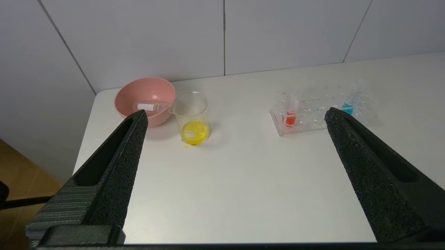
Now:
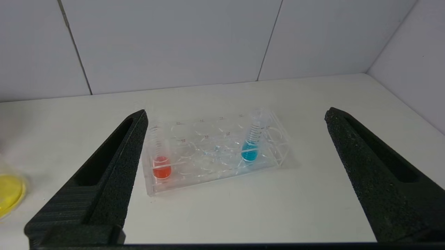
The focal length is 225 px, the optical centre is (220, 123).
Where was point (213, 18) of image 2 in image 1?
[319, 14]
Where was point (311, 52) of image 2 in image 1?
[399, 33]
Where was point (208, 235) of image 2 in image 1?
[322, 162]
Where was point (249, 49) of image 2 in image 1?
[343, 35]
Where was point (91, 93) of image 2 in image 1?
[224, 75]
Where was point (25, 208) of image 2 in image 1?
[211, 140]
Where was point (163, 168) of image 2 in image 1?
[293, 117]
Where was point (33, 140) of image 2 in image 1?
[201, 103]
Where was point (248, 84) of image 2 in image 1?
[338, 64]
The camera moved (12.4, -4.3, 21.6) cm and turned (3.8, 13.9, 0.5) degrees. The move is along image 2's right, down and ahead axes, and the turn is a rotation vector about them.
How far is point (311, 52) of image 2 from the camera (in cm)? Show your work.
Same point in image 1: (399, 33)
Lens distortion: small
Corrected for the turn = (399, 33) rotated by (-3.8, -13.9, -0.5) degrees = (320, 60)
Shift in x = 320 − 311 = 9 px, too small to triangulate
Depth by eye ≈ 59.0 cm
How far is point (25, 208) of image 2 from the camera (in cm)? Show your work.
Same point in image 1: (211, 140)
Lens distortion: small
Corrected for the turn = (211, 140) rotated by (-3.8, -13.9, -0.5) degrees = (155, 157)
Shift in x = 155 − 25 = 130 px
Pixels from centre = 155 − 220 = -65 px
Depth = (focal length × move right − pixels from centre × move ahead) / shift = (225 × 12.4 − (-65) × 21.6) / 130 = (2790 − (-1404)) / 130 = 4194 / 130 = 32.3 cm
